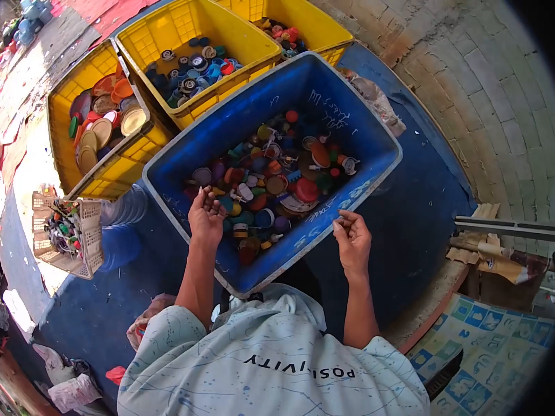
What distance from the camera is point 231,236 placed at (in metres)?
0.809

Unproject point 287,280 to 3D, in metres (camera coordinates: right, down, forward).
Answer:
(0.094, 0.591, 1.679)

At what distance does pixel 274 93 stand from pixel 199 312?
65.6cm

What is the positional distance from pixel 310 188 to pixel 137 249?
1157 millimetres

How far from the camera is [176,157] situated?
51.7 cm

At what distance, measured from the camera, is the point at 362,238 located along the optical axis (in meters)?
0.370

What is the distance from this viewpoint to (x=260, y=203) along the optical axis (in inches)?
31.01

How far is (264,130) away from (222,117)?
298 millimetres

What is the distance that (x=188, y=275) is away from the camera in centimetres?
38.1

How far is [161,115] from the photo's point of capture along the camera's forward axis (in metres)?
0.712

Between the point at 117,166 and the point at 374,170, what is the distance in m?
0.818

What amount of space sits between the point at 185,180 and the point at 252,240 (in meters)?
0.328

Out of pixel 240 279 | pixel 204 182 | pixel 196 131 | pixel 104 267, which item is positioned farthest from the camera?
pixel 104 267

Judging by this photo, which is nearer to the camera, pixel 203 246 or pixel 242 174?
pixel 203 246

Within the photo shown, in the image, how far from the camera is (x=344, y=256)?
37.1cm

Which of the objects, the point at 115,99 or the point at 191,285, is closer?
the point at 191,285

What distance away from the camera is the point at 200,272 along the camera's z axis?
38.3 cm

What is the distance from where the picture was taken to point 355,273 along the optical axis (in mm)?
366

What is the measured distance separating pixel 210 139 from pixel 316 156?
1.287ft

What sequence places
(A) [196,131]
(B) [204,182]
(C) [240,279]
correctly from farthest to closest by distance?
(B) [204,182]
(C) [240,279]
(A) [196,131]

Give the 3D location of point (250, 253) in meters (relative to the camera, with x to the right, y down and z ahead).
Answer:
(-0.095, 0.161, 0.746)

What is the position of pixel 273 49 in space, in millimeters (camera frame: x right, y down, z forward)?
(4, -529, 569)

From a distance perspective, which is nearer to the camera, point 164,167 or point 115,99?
point 164,167
